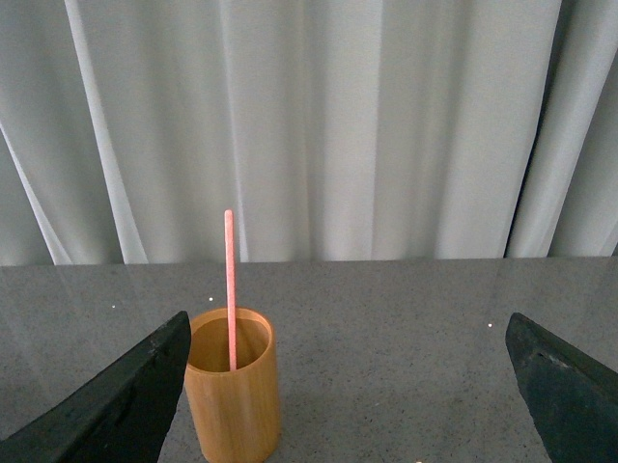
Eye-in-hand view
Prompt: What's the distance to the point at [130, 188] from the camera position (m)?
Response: 0.574

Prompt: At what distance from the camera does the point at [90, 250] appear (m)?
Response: 0.648

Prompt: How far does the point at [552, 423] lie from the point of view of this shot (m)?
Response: 0.083

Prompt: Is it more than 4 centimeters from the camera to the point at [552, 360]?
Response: Yes

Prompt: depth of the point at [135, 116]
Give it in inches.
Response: 20.7

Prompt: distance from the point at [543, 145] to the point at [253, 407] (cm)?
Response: 53.7

